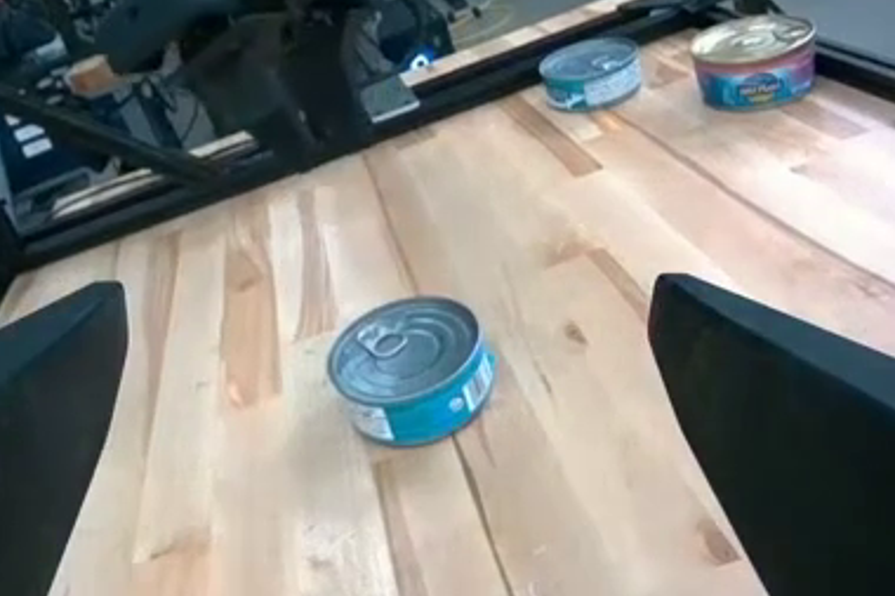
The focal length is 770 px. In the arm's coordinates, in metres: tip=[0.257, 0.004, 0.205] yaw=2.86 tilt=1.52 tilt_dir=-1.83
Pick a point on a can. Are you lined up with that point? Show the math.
Can: at (410, 356)
Spot straight below the gripper: below the picture
Error right in the picture ≈ -0.040 m
Error up in the picture ≈ 0.248 m
Picture right, in the arm's axes = (cos(yaw), sin(yaw)) = (cos(2.86), sin(2.86)) = (-0.961, 0.278)
Picture up, in the arm's axes = (-sin(yaw), cos(yaw)) = (-0.278, -0.961)
Move = error right · picture right + error up · picture up = -0.040 · (-0.961, 0.278) + 0.248 · (-0.278, -0.961) = (-0.031, -0.249) m
Target = tip + move = (0.257, 0.004) + (-0.031, -0.249) = (0.226, -0.245) m
Length of the move = √((-0.031)² + (-0.249)²) = 0.251 m
Lined up (within 0.02 m)? 0.251 ≥ 0.02, so no
